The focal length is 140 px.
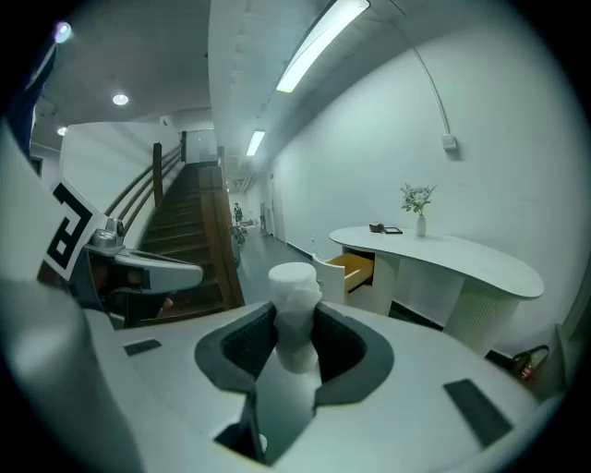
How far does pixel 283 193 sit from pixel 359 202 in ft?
6.749

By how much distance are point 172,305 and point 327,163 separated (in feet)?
7.701

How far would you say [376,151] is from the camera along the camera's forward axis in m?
1.005

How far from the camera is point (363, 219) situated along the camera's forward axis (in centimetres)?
128.6

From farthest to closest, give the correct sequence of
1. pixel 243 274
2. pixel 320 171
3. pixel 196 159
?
pixel 196 159 > pixel 243 274 > pixel 320 171

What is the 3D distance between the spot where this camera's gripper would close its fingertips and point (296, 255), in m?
2.602

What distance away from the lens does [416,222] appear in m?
0.833

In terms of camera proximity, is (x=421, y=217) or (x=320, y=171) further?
(x=320, y=171)

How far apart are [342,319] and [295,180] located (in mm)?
2613

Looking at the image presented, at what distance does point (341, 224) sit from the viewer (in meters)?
1.593

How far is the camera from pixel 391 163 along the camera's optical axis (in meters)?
0.909

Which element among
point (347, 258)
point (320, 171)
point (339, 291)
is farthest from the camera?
point (320, 171)

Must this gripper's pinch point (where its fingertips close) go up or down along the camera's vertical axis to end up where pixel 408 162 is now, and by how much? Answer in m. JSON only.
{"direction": "up", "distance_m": 0.579}

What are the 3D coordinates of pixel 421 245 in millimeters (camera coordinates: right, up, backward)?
(647, -58, -569)

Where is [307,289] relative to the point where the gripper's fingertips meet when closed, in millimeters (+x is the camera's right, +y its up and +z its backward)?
(15, 15, 14)

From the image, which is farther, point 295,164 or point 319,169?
point 295,164

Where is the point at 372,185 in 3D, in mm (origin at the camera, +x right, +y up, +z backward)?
(694, 438, -1121)

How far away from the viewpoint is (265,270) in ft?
7.073

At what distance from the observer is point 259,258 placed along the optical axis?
2678 mm

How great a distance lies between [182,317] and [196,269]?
4.563 ft

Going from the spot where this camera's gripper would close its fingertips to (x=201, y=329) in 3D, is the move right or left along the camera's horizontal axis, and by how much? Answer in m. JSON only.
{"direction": "left", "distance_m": 0.044}

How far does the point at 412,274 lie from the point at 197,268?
1.243 m

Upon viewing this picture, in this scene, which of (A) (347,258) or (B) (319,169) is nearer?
(A) (347,258)

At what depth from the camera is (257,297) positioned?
4.821 ft

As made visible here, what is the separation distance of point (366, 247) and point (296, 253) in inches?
85.30

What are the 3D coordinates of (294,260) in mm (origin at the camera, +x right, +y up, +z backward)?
(-19, -475, -2420)

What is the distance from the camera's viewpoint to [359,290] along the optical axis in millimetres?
723
